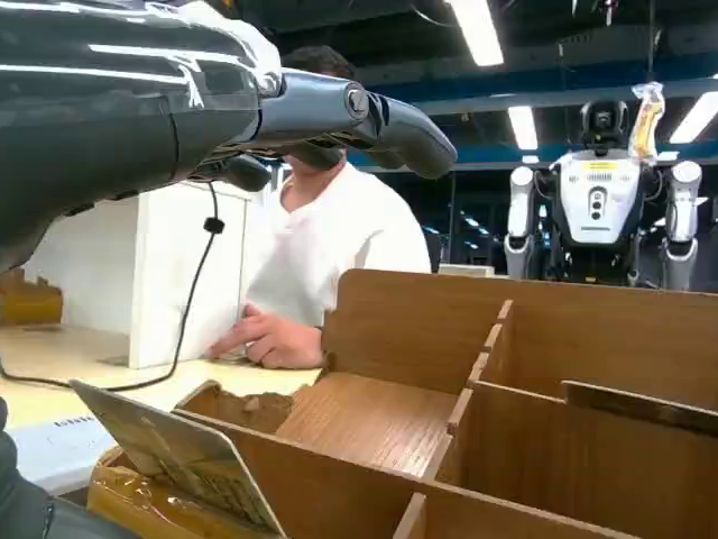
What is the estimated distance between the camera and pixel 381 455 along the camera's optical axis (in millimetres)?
202

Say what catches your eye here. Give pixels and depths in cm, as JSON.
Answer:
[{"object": "card", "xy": [183, 455], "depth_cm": 11.3}]

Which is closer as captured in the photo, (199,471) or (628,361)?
(199,471)

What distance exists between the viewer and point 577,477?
0.155 metres

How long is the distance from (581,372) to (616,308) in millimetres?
32

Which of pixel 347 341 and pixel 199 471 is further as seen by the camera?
pixel 347 341

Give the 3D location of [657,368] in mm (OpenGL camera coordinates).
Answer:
(125, -42, -213)

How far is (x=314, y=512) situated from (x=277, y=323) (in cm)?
46.1

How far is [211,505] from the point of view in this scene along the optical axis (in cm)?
12.8

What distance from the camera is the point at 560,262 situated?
158.8 centimetres

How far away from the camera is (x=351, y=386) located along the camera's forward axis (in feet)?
0.825

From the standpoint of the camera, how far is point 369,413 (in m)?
0.229

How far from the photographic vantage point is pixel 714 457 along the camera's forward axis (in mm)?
139

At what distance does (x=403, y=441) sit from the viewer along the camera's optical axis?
211mm

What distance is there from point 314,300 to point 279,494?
0.692 m

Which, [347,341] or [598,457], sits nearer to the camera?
[598,457]

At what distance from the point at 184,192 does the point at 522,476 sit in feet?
1.652

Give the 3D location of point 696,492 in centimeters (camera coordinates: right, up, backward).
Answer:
(9.3, -6.2, -14.2)
